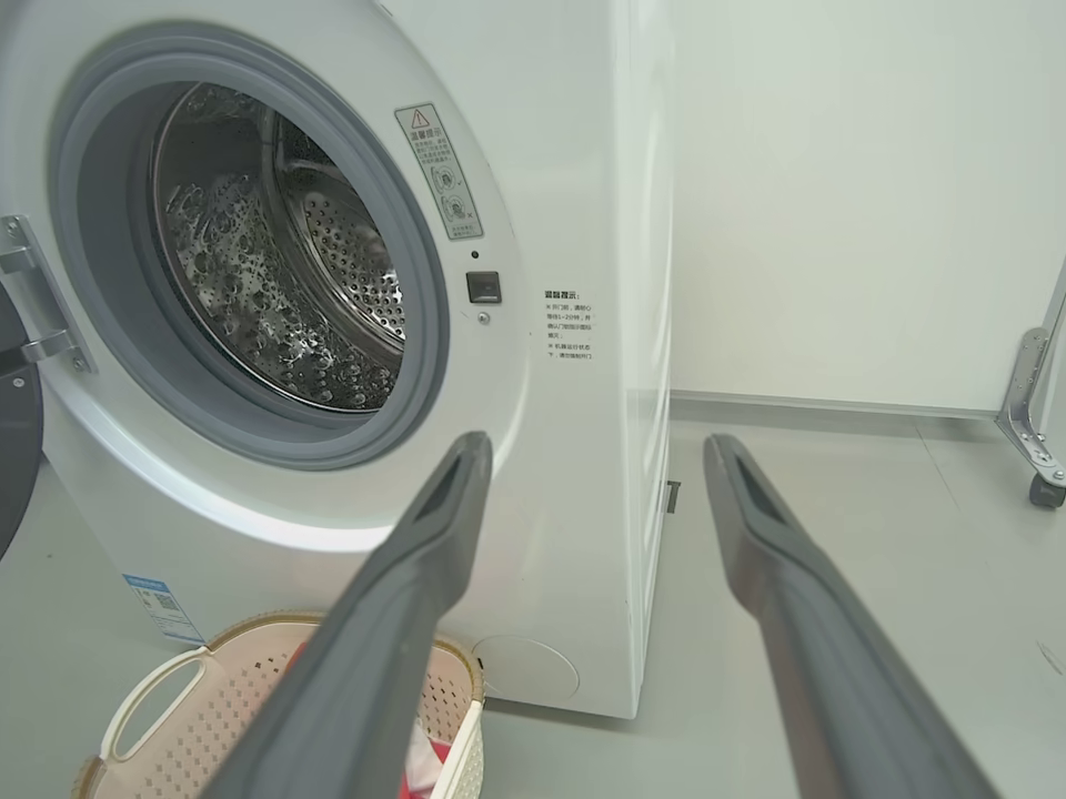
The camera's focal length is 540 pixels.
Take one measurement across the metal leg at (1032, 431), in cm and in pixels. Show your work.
Real size ≈ 25.7 cm
Opposite edges: (1019, 350), (1045, 506)
Size in pixels = √((1045 - 1019)² + (506 - 350)²) = 158 px
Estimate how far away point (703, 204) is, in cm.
87.9
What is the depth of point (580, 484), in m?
0.40
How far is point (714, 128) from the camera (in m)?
0.82
